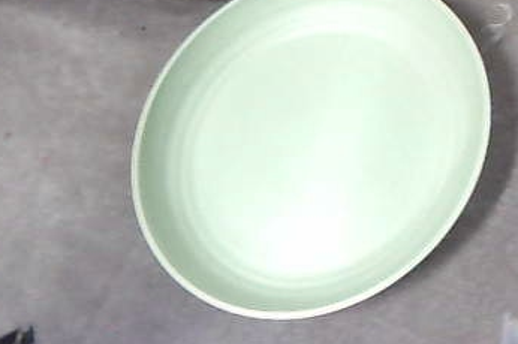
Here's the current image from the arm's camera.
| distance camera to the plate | 366 millimeters |
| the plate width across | 197 millimeters |
